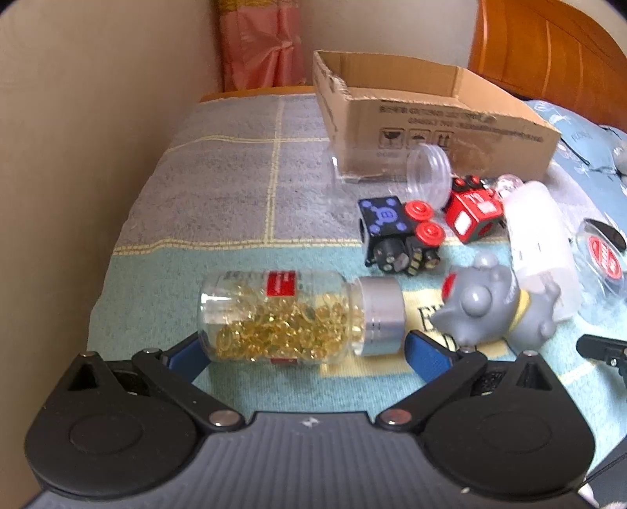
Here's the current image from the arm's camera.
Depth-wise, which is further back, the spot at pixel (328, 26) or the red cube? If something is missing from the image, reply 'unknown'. The spot at pixel (328, 26)
